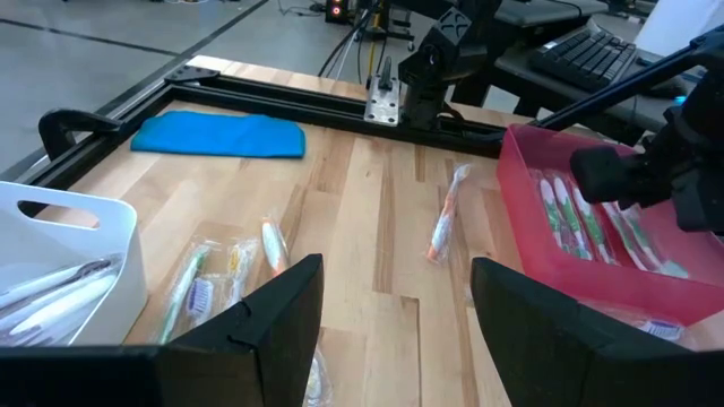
From the end effector fingertips to the blue cloth located at (x=221, y=133) it is 430 millimeters.
